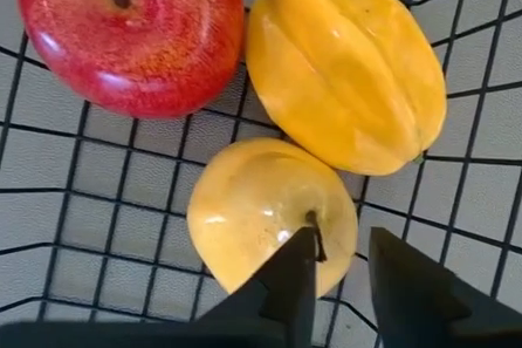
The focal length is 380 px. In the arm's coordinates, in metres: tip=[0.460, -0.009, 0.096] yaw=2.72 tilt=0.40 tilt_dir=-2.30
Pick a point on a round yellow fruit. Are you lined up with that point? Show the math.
Round yellow fruit: at (249, 217)
Going straight down, the gripper lands at: (320, 239)
Error right in the picture ≈ -0.025 m
Error up in the picture ≈ 0.007 m
Picture right, in the arm's axes = (cos(yaw), sin(yaw)) = (cos(2.72), sin(2.72)) = (-0.912, 0.409)
Picture up, in the arm's axes = (-sin(yaw), cos(yaw)) = (-0.409, -0.912)
Move = error right * picture right + error up * picture up = -0.025 * (-0.912, 0.409) + 0.007 * (-0.409, -0.912) = (0.020, -0.017) m
Goal = tip + move = (0.460, -0.009) + (0.020, -0.017) = (0.480, -0.026) m
Length of the move = sqrt(0.020^2 + (-0.017)^2) = 0.026 m
Lined up (within 0.02 m)? 0.026 >= 0.02, so no
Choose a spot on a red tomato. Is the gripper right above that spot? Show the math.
Red tomato: at (134, 36)
Going straight down, the gripper lands at: (320, 239)
Error right in the picture ≈ -0.065 m
Error up in the picture ≈ 0.069 m
Picture right, in the arm's axes = (cos(yaw), sin(yaw)) = (cos(2.72), sin(2.72)) = (-0.912, 0.409)
Picture up, in the arm's axes = (-sin(yaw), cos(yaw)) = (-0.409, -0.912)
Move = error right * picture right + error up * picture up = -0.065 * (-0.912, 0.409) + 0.069 * (-0.409, -0.912) = (0.031, -0.090) m
Goal = tip + move = (0.460, -0.009) + (0.031, -0.090) = (0.491, -0.099) m
Length of the move = sqrt(0.031^2 + (-0.090)^2) = 0.095 m
Lined up (within 0.02 m)? 0.095 >= 0.02, so no
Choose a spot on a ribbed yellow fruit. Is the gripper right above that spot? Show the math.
Ribbed yellow fruit: at (350, 77)
Going straight down, the gripper lands at: (320, 239)
Error right in the picture ≈ 0.013 m
Error up in the picture ≈ 0.059 m
Picture right, in the arm's axes = (cos(yaw), sin(yaw)) = (cos(2.72), sin(2.72)) = (-0.912, 0.409)
Picture up, in the arm's axes = (-sin(yaw), cos(yaw)) = (-0.409, -0.912)
Move = error right * picture right + error up * picture up = 0.013 * (-0.912, 0.409) + 0.059 * (-0.409, -0.912) = (-0.036, -0.048) m
Goal = tip + move = (0.460, -0.009) + (-0.036, -0.048) = (0.424, -0.057) m
Length of the move = sqrt((-0.036)^2 + (-0.048)^2) = 0.060 m
Lined up (within 0.02 m)? 0.060 >= 0.02, so no
